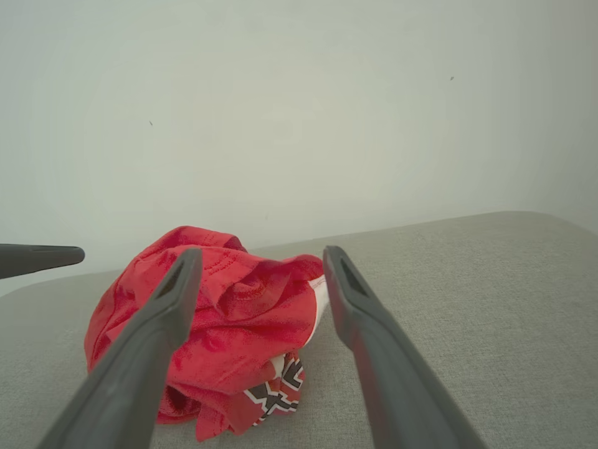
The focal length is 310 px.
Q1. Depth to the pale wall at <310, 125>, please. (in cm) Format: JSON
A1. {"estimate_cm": 62.1}

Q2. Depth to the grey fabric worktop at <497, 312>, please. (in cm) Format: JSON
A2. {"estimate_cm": 30.1}

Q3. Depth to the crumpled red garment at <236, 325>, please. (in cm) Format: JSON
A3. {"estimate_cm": 18.8}

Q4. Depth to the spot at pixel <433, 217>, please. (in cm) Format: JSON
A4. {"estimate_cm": 67.7}

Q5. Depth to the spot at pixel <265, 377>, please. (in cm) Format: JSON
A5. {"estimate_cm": 18.5}

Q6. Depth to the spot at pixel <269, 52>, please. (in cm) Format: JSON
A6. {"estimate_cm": 57.8}

